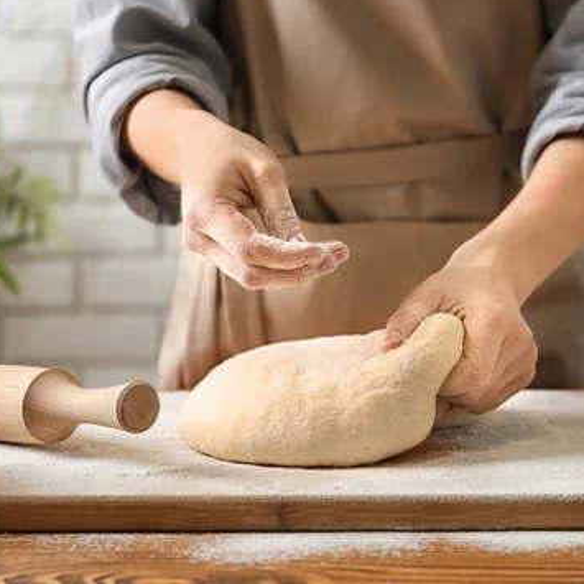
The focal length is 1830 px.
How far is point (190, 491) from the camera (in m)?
1.036
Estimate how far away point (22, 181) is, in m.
2.251
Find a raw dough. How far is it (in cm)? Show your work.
Location: (324, 397)
Edge pixels: (180, 426), (459, 357)
Span in pixels = √((459 − 180)² + (426 − 357)²) = 287 px
True span ≈ 17.8 cm
Depth = focal length × true span / span in pixels = 1830 × 17.8 / 287 = 113.5 cm
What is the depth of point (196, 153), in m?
1.186
